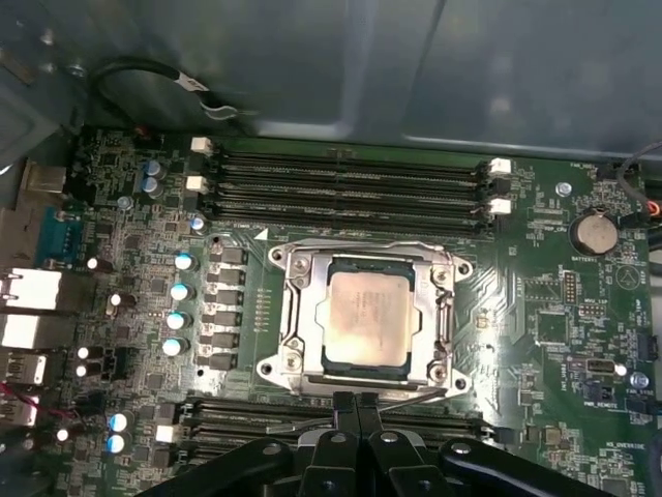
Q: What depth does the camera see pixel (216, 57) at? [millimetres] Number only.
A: 163
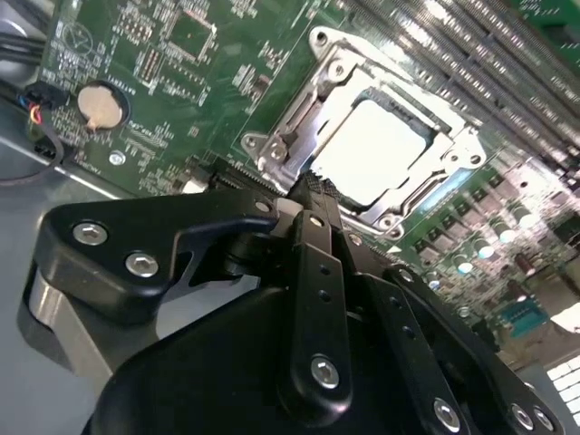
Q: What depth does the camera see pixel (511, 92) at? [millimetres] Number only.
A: 153
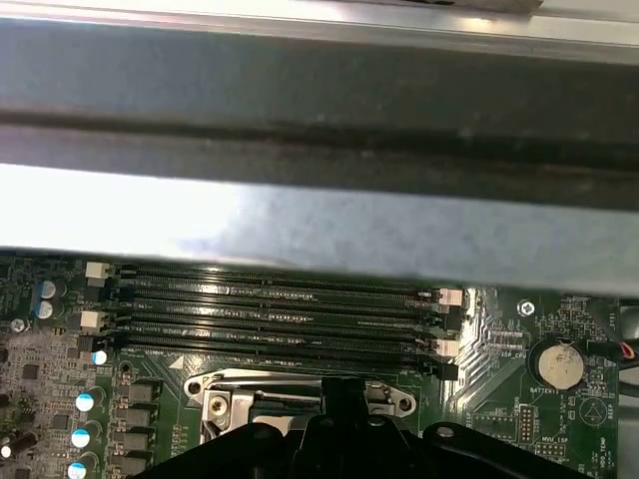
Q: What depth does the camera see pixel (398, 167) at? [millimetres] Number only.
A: 32
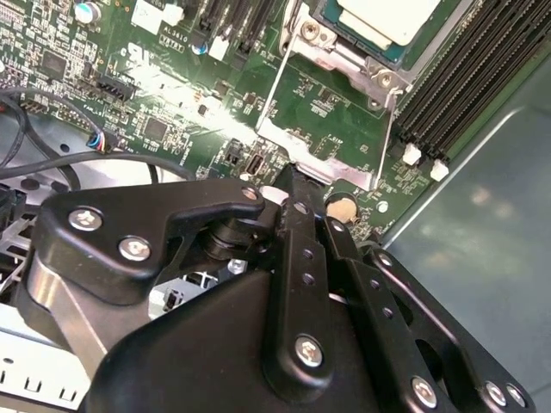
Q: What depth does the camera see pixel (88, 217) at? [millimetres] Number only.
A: 70
